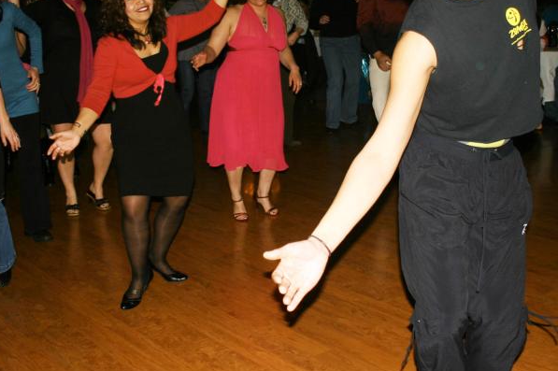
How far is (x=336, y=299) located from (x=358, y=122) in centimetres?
461

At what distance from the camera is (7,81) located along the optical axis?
4.14 metres

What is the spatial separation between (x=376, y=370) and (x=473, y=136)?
51.3 inches

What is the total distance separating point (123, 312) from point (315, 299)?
91 centimetres

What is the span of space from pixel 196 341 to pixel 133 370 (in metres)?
0.33

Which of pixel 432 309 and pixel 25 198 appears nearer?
pixel 432 309

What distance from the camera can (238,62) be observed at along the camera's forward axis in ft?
15.0

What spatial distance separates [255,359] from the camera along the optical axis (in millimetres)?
3031

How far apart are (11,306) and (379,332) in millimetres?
1773

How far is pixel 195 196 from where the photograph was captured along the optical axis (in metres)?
5.38

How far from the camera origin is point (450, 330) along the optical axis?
200 cm

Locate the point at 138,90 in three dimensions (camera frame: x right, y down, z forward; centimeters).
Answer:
(-65, -44, 339)

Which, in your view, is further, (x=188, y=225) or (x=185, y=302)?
(x=188, y=225)

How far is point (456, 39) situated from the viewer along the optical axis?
1.77 m

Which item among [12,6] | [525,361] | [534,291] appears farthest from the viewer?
[12,6]

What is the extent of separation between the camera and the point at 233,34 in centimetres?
454

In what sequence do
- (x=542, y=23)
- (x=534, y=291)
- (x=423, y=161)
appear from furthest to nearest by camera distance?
(x=542, y=23), (x=534, y=291), (x=423, y=161)

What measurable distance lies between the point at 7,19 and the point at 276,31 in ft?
5.25

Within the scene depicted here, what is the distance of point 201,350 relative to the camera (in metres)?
3.12

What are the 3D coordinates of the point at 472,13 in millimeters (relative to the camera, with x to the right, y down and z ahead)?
(484, -430, 1807)

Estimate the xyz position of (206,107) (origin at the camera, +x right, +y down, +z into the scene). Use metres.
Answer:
(-0.74, -0.80, 7.45)

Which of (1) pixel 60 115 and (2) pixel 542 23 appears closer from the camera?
(1) pixel 60 115

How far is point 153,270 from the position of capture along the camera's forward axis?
393 cm
